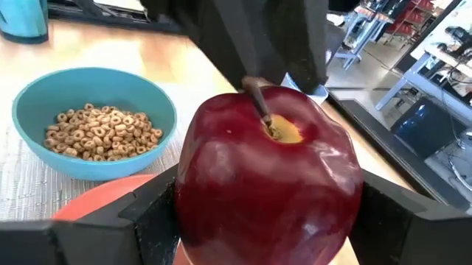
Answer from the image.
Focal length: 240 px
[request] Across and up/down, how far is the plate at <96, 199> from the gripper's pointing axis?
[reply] The gripper should go 5.9 inches to the left and 3.6 inches down.
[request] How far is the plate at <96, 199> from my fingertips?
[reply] I'd put it at 8.0 inches.
